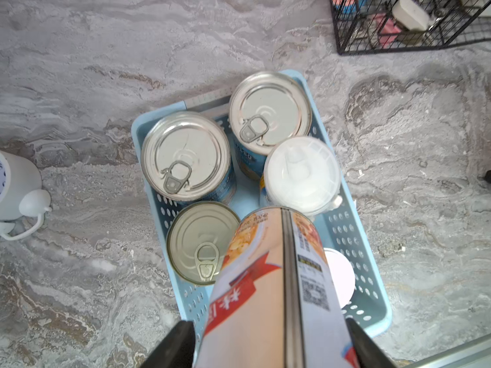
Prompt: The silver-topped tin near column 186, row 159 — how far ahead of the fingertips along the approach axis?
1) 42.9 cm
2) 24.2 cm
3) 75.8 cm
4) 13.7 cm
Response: 4

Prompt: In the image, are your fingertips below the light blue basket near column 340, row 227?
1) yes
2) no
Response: 1

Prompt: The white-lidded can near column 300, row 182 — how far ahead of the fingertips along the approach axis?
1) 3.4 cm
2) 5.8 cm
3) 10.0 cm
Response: 3

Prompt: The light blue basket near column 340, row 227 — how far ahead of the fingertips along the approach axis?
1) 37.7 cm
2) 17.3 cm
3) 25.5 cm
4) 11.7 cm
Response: 2

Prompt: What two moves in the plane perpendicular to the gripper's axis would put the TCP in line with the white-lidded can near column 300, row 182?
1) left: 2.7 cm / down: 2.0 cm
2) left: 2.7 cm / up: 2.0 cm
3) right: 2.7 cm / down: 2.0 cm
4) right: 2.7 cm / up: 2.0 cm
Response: 4

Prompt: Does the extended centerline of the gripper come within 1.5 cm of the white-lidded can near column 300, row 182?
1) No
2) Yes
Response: 1

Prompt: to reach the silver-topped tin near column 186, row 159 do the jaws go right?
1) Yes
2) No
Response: 2

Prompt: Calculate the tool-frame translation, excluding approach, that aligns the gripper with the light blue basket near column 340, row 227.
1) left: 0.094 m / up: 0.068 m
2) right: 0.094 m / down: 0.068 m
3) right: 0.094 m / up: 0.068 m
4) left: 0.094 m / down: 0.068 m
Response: 2

